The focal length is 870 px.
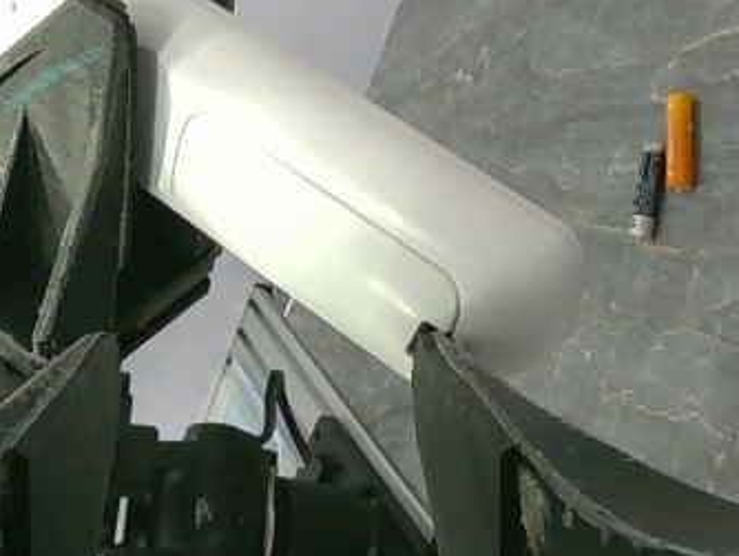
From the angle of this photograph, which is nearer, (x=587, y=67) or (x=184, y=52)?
(x=184, y=52)

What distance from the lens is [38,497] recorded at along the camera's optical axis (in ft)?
0.31

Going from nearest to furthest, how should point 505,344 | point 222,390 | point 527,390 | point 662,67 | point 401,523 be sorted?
point 505,344, point 662,67, point 527,390, point 401,523, point 222,390

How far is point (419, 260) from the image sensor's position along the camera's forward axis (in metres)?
0.15

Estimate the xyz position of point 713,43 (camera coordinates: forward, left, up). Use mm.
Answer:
(382, -146, 100)

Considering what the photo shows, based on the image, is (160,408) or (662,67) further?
(160,408)

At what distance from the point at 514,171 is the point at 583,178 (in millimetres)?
56

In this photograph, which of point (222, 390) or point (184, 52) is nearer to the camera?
point (184, 52)

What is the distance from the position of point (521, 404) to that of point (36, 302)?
4.76 inches

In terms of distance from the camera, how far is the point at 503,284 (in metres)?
0.14

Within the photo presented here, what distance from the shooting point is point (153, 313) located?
20.9 cm

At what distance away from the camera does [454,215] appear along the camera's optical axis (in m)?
0.15

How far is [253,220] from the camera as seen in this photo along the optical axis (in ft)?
0.53

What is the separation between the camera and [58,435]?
0.10 m

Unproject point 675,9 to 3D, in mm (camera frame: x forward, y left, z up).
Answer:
(405, -139, 122)

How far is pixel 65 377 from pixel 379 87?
1.844ft

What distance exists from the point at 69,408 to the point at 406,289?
0.06 metres

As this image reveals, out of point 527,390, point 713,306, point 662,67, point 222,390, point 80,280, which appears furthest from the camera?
point 222,390

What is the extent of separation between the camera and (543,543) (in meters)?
0.08

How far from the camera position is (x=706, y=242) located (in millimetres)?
363

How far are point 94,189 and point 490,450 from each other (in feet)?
0.32

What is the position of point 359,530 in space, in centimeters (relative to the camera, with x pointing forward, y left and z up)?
(48.7, 0.6, -14.0)

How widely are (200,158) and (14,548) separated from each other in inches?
3.54
